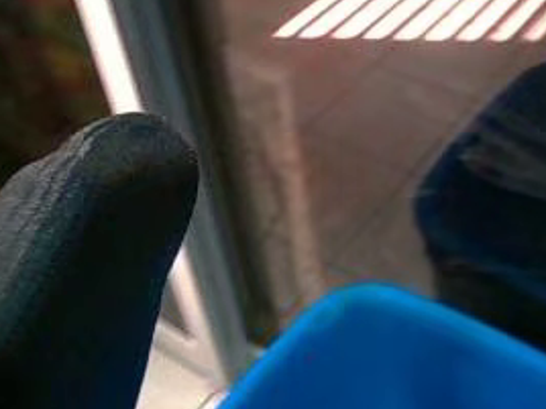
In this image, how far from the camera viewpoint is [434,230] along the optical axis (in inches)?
27.10

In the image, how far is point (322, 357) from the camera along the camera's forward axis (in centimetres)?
60.2

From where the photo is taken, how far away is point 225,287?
0.893m

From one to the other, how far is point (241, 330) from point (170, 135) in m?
0.860

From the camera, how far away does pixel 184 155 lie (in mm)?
101

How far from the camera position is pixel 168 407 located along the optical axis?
3.406 ft

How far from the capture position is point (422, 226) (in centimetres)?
70.0

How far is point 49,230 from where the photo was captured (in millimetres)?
73

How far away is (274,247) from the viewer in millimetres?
878

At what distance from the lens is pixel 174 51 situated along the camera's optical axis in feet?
2.318

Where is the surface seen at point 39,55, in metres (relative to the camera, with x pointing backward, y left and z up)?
(-0.911, 0.248, 0.160)

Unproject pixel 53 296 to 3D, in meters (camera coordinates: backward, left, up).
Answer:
(-0.070, 0.017, -0.007)

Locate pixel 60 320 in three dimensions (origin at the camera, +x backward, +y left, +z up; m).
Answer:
(-0.071, 0.017, -0.009)
